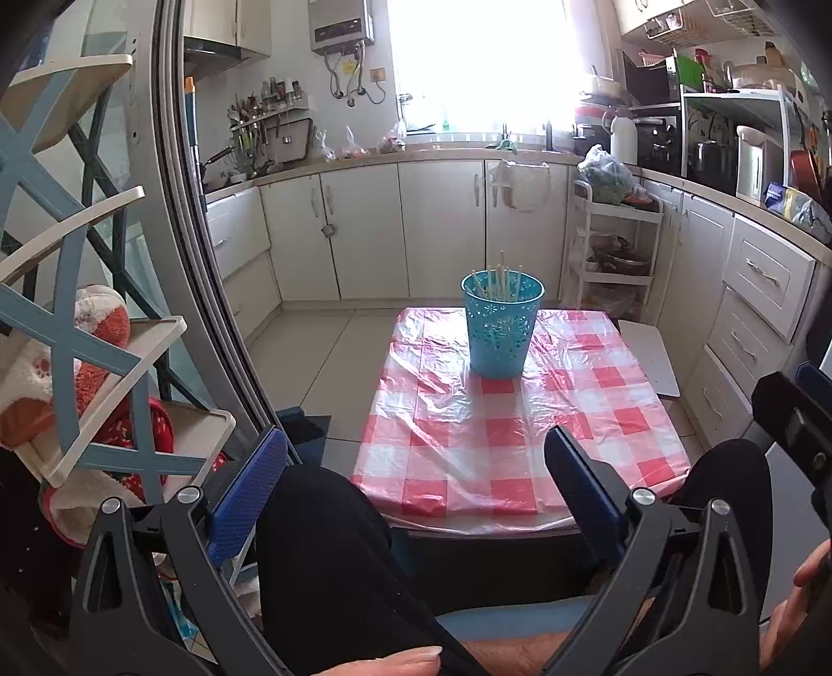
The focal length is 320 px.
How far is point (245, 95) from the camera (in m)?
1.406
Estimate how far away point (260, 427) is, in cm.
55.7
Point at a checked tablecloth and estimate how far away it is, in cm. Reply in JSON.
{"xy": [520, 431], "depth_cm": 44.3}
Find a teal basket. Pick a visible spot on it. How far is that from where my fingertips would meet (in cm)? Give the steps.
Where the fingertips would meet: at (413, 421), depth: about 13.1 cm
Teal basket: at (502, 333), depth: about 48.4 cm
Ahead = object depth - fingertip depth = 48.4 - 13.1 = 35.3 cm
Right of the fingertips: about 13.7 cm
Down from the fingertips: about -4.2 cm
Distance = sqrt(ahead^2 + right^2 + down^2) = sqrt(35.3^2 + 13.7^2 + (-4.2)^2) = 38.1 cm
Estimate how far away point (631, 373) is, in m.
0.509
